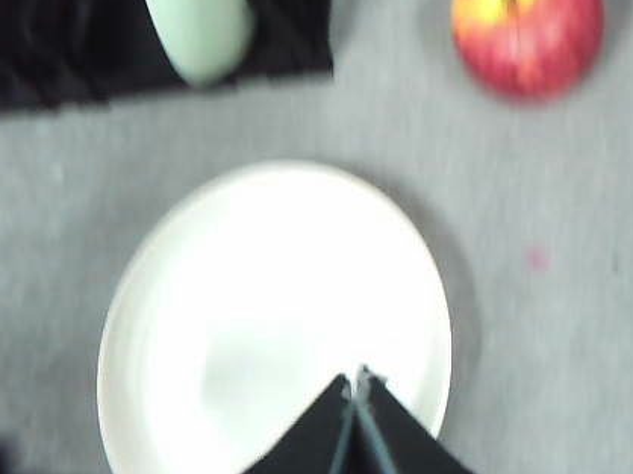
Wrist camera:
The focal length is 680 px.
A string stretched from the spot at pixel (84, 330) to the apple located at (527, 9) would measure 12.6 in.
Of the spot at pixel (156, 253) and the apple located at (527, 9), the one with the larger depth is the spot at pixel (156, 253).
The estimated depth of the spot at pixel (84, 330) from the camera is 17.3 in.
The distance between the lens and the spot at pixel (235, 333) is 15.4 in.
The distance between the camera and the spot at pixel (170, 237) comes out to 15.7 in.
